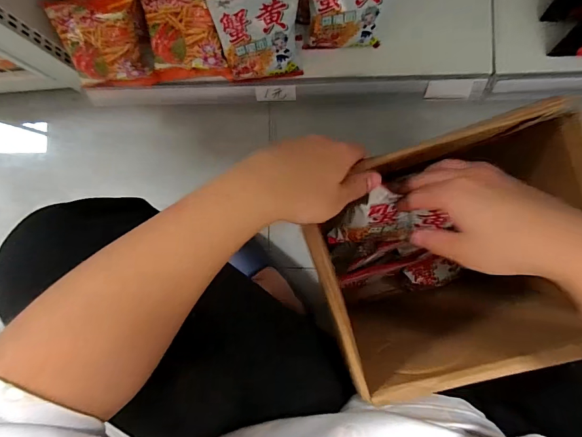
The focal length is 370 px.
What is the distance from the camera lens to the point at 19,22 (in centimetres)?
49.9

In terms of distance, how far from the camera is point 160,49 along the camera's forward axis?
1.847 feet

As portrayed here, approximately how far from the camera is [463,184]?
0.317 metres

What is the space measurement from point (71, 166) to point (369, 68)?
604mm

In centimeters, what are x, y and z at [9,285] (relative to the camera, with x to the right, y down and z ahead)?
(-24.5, 5.8, 31.2)

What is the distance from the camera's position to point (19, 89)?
2.267 feet

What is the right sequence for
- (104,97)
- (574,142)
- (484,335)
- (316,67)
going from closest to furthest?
(574,142), (484,335), (104,97), (316,67)

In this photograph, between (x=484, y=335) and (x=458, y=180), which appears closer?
(x=458, y=180)

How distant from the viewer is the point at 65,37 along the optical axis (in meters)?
0.539

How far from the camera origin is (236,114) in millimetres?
778

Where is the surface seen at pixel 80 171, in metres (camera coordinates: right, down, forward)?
(-0.406, -0.091, 0.687)

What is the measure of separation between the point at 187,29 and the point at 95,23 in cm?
13.5

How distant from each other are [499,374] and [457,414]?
0.057 m

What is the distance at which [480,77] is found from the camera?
61.4 cm

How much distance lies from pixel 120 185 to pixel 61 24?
276 mm

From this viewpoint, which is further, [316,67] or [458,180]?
[316,67]

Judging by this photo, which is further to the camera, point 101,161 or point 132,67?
point 101,161

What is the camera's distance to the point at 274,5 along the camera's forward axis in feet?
1.684

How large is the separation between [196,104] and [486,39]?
0.524 m

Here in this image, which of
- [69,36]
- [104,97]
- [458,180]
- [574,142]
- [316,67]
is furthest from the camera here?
[316,67]

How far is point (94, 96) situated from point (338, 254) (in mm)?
509

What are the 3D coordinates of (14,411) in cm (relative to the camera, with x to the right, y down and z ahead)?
(-16.8, 11.6, 22.1)

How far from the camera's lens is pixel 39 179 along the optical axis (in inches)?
27.76
